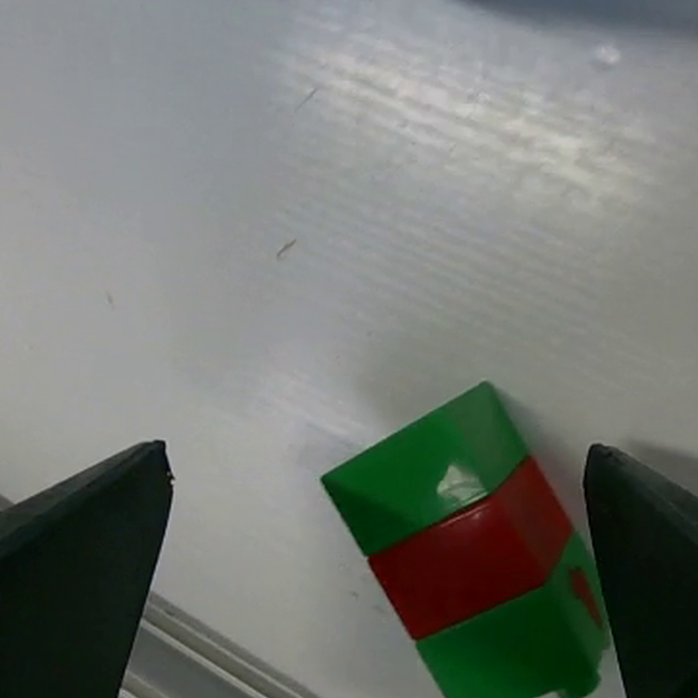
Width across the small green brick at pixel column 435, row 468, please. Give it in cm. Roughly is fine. 2 centimetres
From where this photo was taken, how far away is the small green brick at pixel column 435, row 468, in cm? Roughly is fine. 14 centimetres
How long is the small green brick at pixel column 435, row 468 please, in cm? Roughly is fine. 4 centimetres
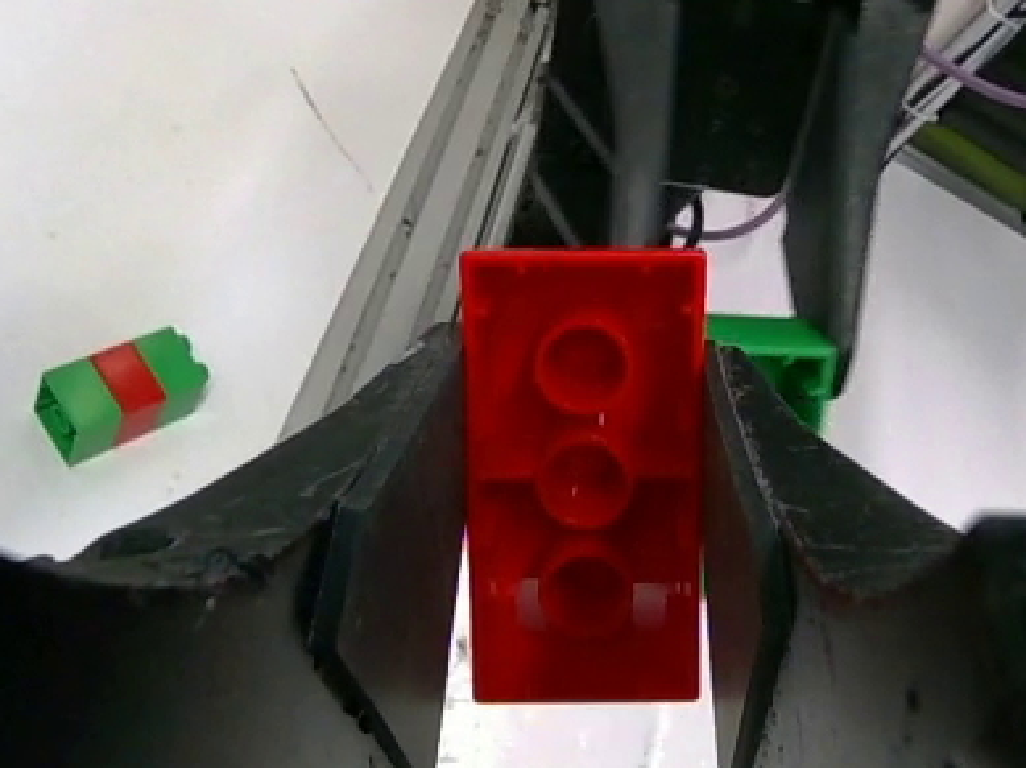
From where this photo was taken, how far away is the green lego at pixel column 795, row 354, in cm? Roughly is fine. 18 centimetres
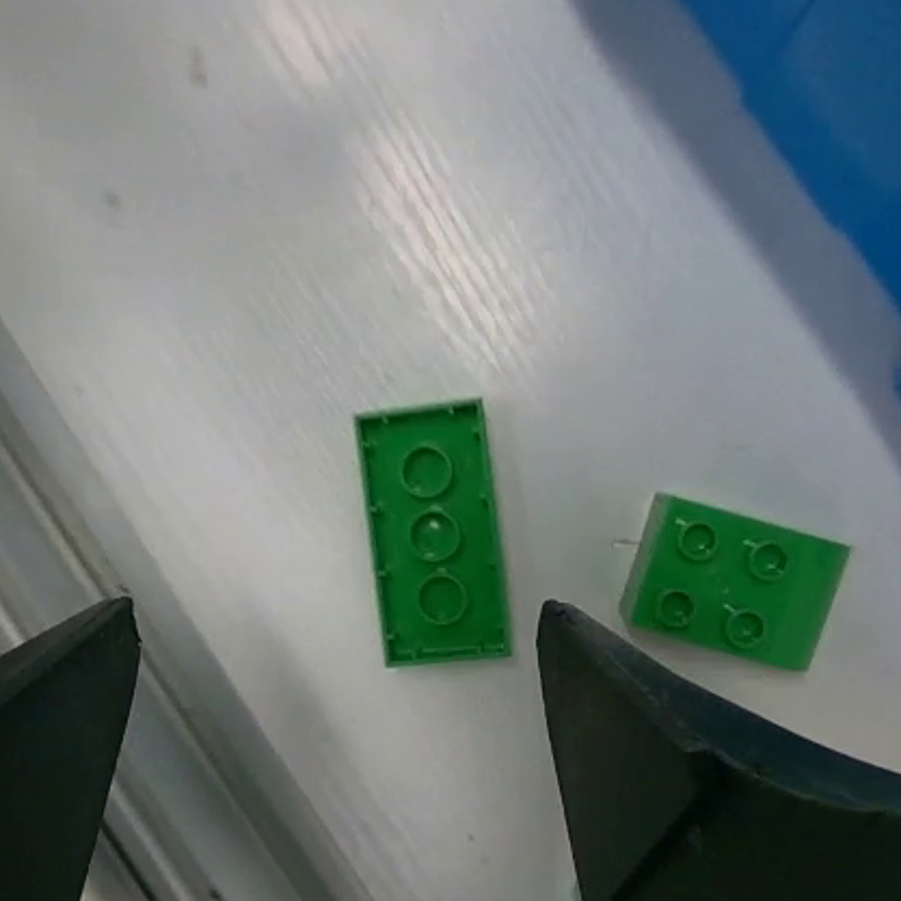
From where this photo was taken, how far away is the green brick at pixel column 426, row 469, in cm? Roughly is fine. 21 centimetres
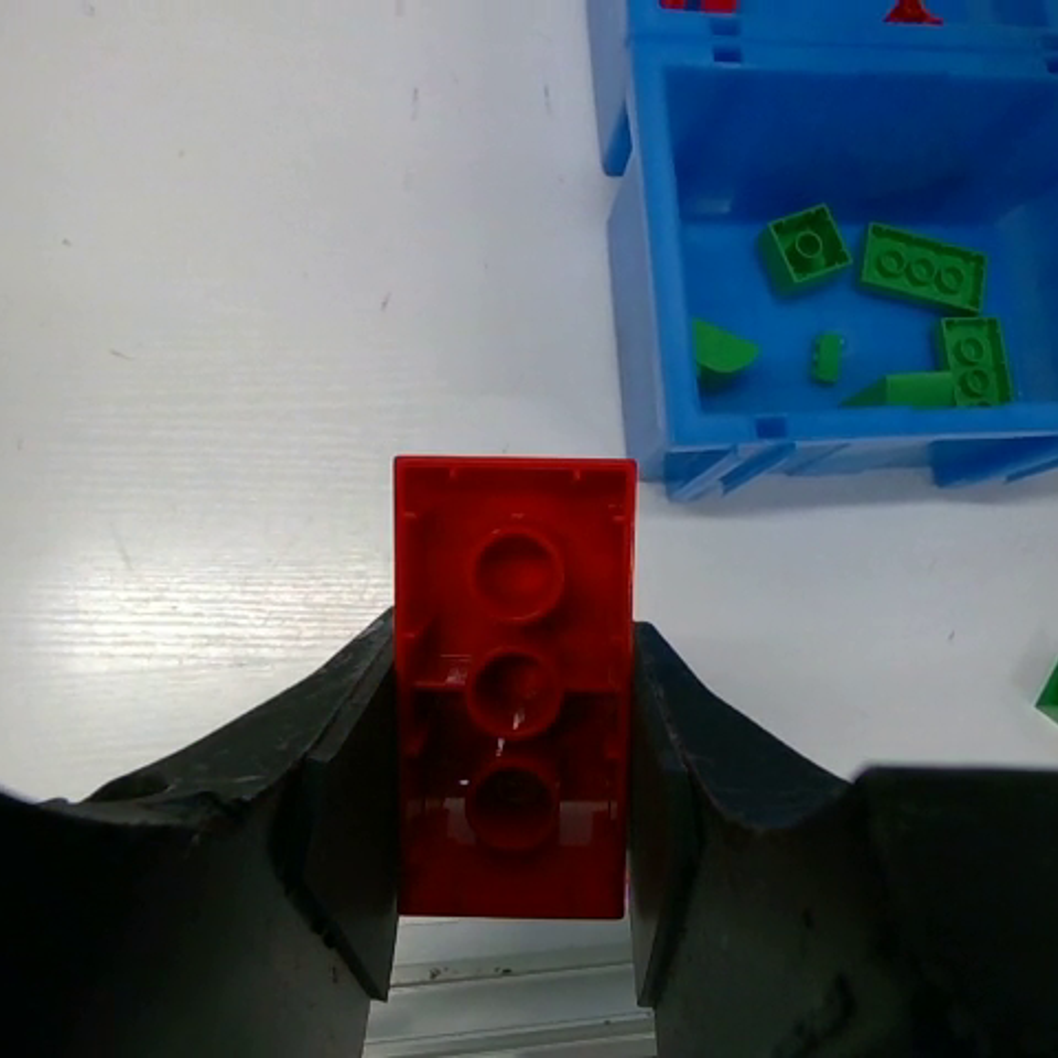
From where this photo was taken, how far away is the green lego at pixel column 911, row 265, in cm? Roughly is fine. 42 centimetres
